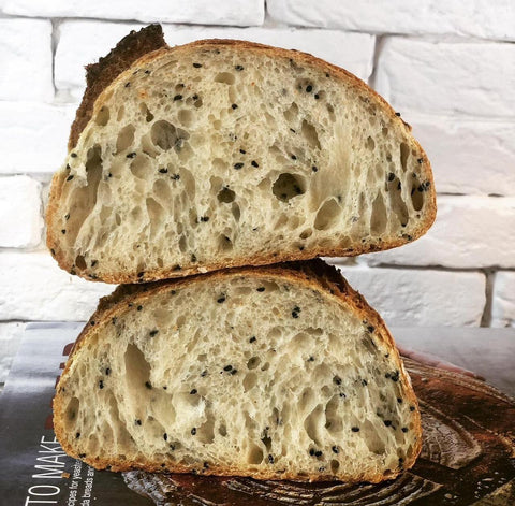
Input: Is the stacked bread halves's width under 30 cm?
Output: yes
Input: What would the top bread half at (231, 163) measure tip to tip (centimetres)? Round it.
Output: 14
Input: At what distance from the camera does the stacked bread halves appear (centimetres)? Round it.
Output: 48
